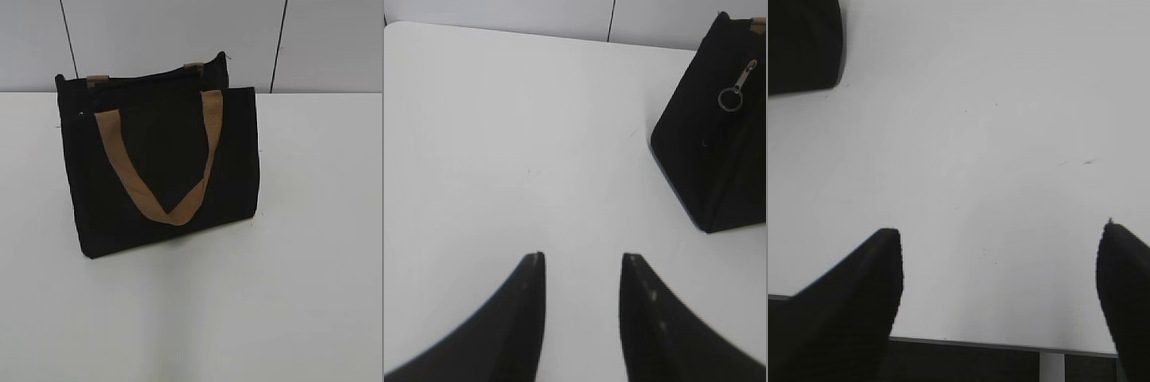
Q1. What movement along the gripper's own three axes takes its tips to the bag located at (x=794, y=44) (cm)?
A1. left 20.0 centimeters / up 3.1 centimeters / forward 31.6 centimeters

